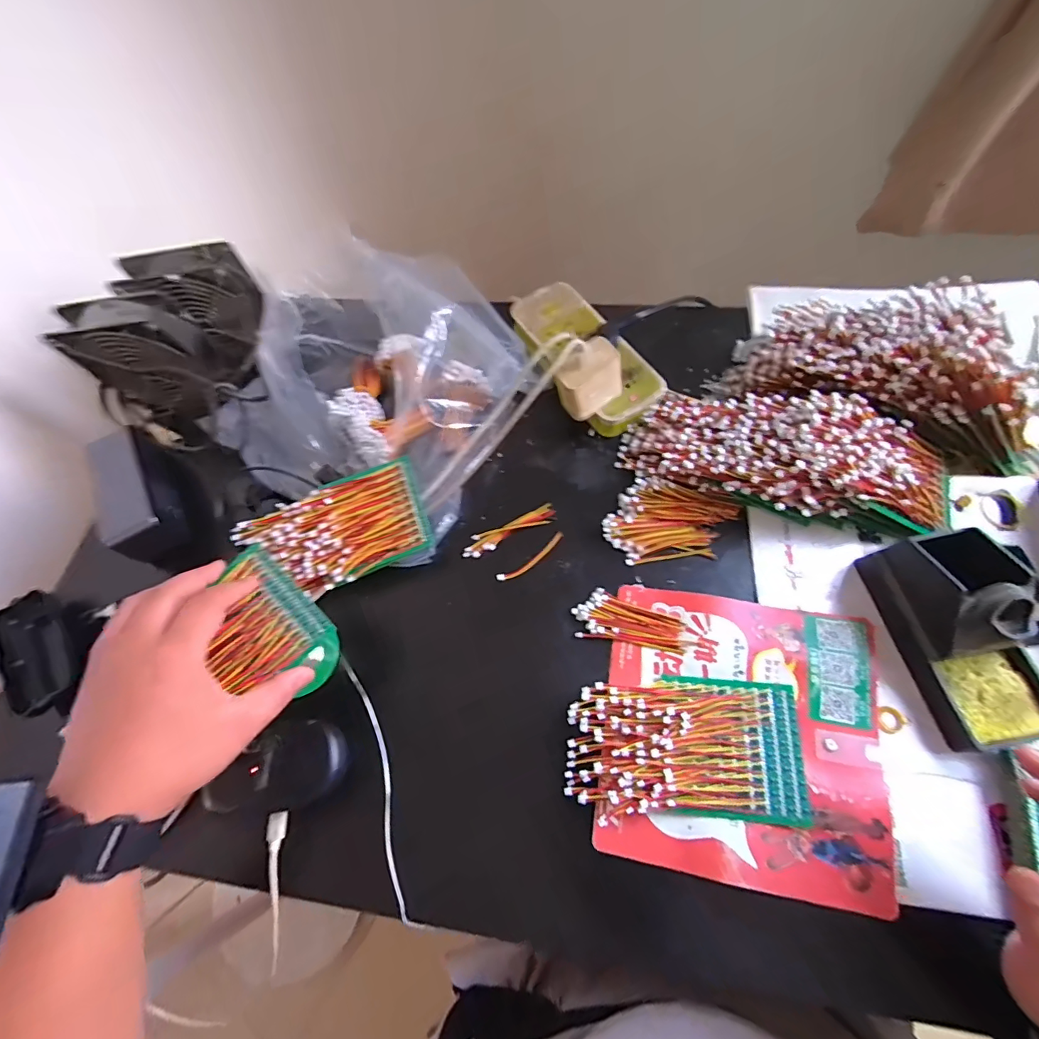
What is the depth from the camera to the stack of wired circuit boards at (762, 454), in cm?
40.7
